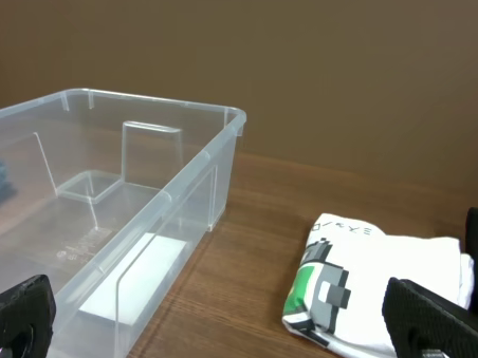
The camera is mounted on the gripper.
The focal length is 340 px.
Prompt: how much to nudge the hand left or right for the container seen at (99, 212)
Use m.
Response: 0.169 m to the left

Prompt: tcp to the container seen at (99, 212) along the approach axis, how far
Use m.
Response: 0.311 m

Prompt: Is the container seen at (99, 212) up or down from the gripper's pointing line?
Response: down

